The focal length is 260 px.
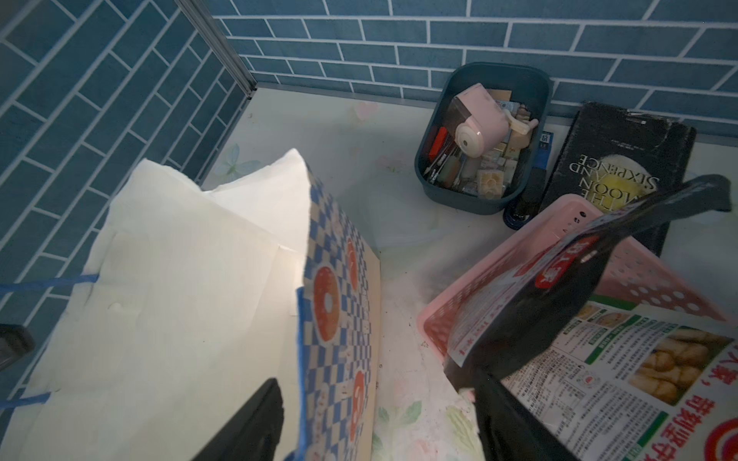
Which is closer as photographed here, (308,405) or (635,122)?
(308,405)

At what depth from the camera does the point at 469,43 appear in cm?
42.8

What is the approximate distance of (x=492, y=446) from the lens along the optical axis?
0.262 ft

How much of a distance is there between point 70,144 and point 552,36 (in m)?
0.80

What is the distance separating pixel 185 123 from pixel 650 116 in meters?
0.89

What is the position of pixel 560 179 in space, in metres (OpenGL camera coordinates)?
(0.288, 0.086, -0.397)

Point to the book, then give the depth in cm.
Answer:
[623, 160], 39.0 cm

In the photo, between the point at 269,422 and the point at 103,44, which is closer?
the point at 269,422

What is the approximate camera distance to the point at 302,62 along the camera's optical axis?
594mm

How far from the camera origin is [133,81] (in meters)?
0.50

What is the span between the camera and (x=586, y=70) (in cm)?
39.2

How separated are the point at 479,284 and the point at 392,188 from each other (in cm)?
22.7

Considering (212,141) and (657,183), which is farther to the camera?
(212,141)

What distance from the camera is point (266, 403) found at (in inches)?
3.27

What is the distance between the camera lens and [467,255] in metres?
0.41

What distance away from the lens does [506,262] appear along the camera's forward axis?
350 millimetres

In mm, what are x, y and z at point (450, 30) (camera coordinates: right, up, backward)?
(127, 317, -422)

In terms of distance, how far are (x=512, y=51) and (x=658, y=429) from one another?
46.4 cm
